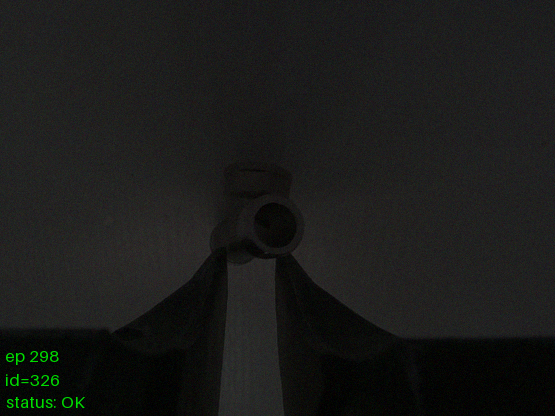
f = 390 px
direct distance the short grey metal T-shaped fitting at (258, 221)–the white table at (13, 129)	10.3cm
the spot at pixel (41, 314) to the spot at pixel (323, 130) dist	16.1cm
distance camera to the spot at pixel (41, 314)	18.6cm
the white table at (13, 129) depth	14.7cm
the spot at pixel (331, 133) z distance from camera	15.4cm
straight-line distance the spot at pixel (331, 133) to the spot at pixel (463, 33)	5.7cm
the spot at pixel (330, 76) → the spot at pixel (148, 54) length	6.6cm
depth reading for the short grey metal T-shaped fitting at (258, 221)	13.6cm
